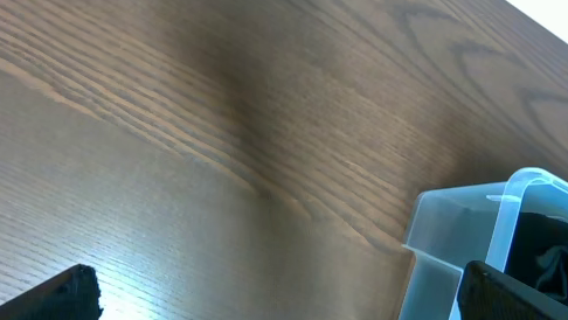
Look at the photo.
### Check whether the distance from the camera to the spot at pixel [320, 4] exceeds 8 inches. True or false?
True.

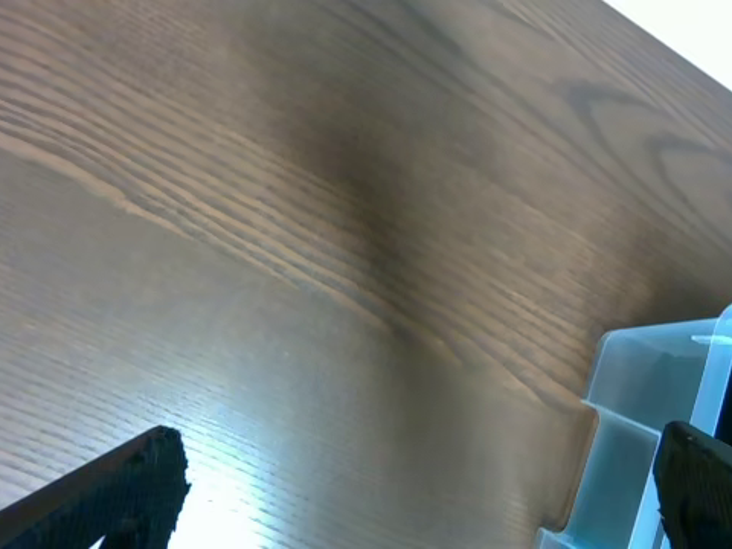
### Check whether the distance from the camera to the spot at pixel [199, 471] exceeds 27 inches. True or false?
False.

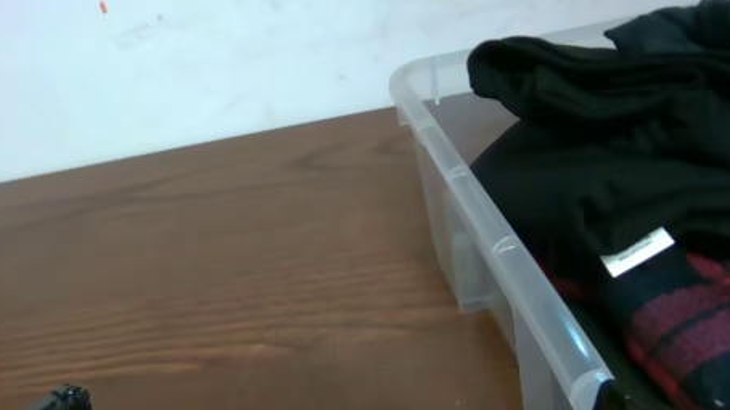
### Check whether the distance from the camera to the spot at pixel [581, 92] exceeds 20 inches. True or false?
False.

